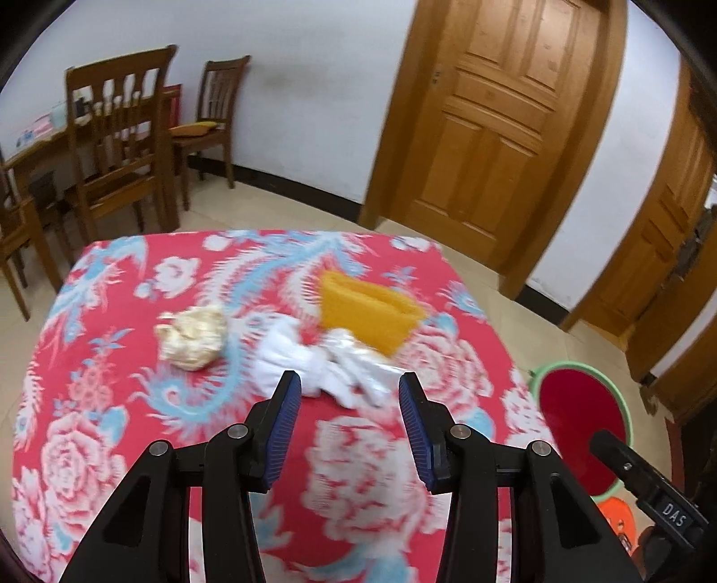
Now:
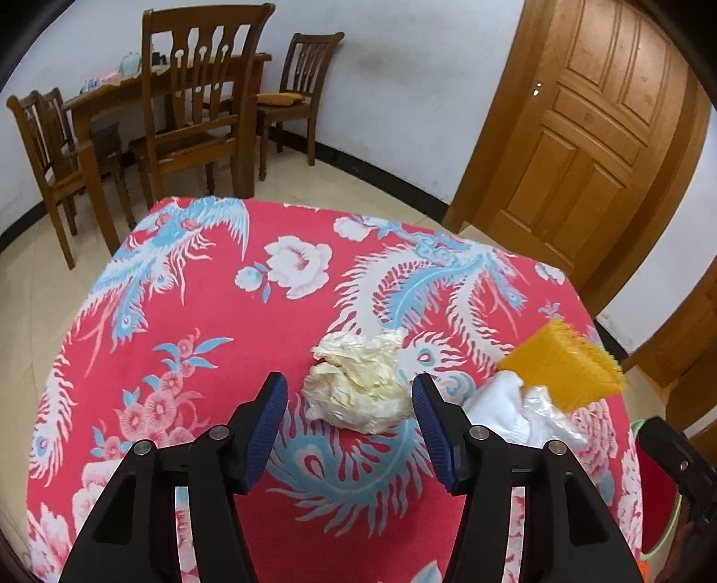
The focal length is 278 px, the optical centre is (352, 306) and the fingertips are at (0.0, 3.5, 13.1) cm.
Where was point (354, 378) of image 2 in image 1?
[181, 331]
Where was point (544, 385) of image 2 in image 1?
[341, 327]
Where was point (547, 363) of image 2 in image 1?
[335, 307]
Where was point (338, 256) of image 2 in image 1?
[203, 264]
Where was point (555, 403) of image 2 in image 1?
[363, 343]
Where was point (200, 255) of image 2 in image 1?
[115, 280]
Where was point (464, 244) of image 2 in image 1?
[315, 235]
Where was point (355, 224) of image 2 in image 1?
[220, 238]
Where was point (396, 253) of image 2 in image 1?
[247, 253]
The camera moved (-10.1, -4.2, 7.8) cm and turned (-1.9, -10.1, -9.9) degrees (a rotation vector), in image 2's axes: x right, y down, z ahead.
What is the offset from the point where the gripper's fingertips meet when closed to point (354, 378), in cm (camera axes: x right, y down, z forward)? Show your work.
Match in image 1: (181, 331)
Lens distortion: too large to triangulate
Depth by eye ~ 12.9 cm
Right of the camera = (x - centre x) * depth / focal length = (354 - 352) * 12.9 / 278 = 0.1 cm
Down from the camera = (y - centre y) * depth / focal length = (378 - 306) * 12.9 / 278 = 3.3 cm
Offset = (right, down, depth) - fingertips = (0.1, 3.3, 12.9) - (0.0, 3.5, 13.1) = (0.1, -0.2, -0.2) cm
Between the fingers? yes
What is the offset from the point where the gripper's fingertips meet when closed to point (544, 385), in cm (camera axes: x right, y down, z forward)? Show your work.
Match in image 1: (341, 327)
Lens distortion: too large to triangulate
Depth by eye ~ 15.2 cm
Right of the camera ~ 13.2 cm
Down from the camera ~ 5.4 cm
Offset = (right, down, depth) - fingertips = (13.2, 5.4, 15.2) - (0.0, 3.5, 13.1) = (13.2, 1.9, 2.1) cm
Between the fingers? no
